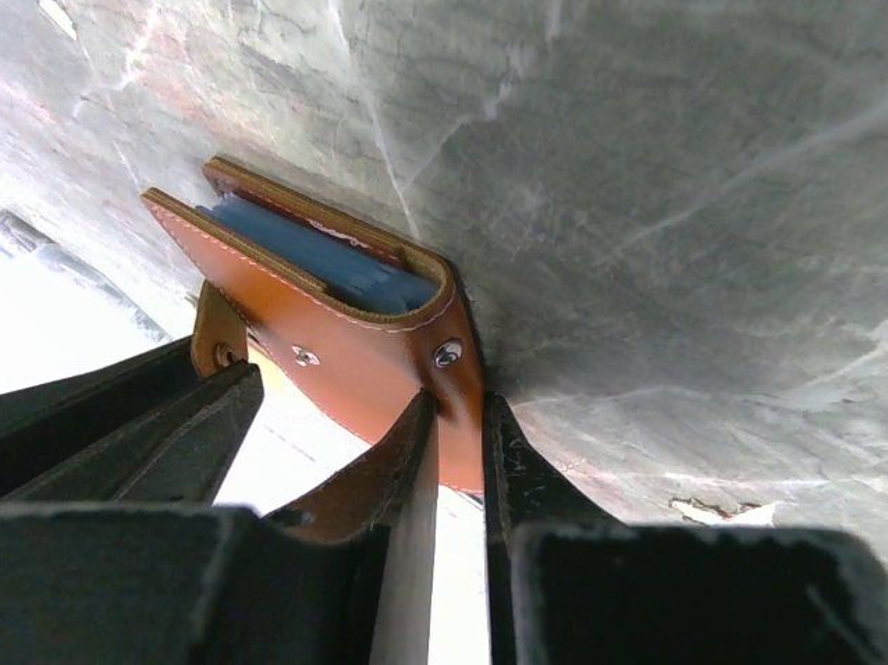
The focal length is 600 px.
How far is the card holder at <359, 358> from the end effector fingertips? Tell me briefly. It measures 0.031 metres.
